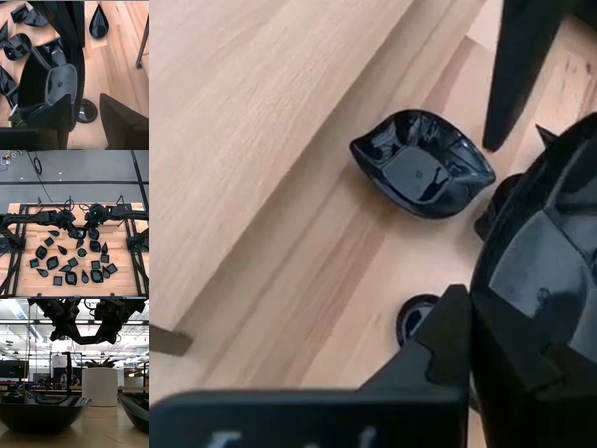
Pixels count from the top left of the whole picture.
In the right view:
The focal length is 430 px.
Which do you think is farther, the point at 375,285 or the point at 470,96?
the point at 470,96

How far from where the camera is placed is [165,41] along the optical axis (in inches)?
11.33

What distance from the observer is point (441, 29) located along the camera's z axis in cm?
40.0

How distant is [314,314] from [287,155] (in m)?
0.10

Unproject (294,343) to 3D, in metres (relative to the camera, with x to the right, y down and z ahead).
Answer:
(-0.049, 0.077, 0.282)

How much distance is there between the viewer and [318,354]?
0.28 m

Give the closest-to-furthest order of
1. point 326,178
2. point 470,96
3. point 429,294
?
point 429,294
point 326,178
point 470,96

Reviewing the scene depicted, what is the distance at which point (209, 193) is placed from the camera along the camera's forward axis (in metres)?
0.26

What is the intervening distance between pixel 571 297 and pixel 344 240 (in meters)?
0.20

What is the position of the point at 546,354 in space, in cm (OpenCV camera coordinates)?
(2.8, 2.1, 6.5)

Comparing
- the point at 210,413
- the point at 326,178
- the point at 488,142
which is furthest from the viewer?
the point at 326,178

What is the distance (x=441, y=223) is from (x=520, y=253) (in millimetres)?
203

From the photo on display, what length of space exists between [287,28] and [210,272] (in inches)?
6.94

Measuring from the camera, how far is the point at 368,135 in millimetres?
316

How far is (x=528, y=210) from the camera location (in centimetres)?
12.4

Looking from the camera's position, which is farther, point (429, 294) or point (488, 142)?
point (429, 294)

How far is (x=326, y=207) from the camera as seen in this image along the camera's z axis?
318 mm

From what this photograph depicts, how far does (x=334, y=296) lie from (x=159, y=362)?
107 mm

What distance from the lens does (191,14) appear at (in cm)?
29.8

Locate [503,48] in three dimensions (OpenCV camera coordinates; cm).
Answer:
(3.6, -4.8, 11.4)

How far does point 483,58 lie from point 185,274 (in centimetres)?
31.5

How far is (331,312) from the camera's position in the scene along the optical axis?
292mm
